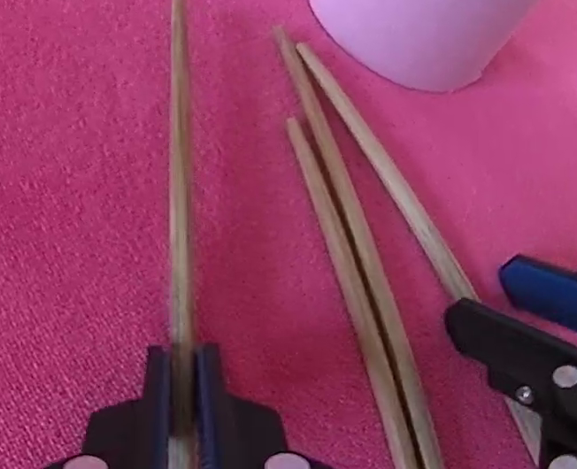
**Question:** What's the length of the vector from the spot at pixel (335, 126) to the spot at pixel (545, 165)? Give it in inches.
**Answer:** ~4 in

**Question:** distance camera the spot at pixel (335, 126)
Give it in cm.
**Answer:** ~17 cm

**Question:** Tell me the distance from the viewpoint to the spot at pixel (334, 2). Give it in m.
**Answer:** ~0.18 m

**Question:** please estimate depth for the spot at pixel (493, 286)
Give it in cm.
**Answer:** ~17 cm

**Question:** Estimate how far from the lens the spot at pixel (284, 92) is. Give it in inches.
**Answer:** ~7 in

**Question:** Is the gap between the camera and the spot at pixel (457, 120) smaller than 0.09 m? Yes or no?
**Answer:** no

